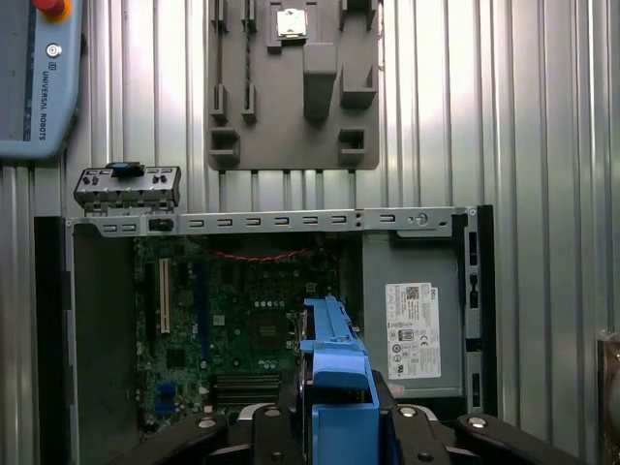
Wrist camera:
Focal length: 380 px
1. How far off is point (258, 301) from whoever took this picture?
44.5 centimetres
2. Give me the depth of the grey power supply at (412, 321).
31.1 centimetres
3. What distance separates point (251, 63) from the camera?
46.3 centimetres
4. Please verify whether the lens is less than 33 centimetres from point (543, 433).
nope
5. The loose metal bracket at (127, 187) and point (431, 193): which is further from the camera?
point (431, 193)
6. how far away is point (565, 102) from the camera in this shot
47.3 centimetres
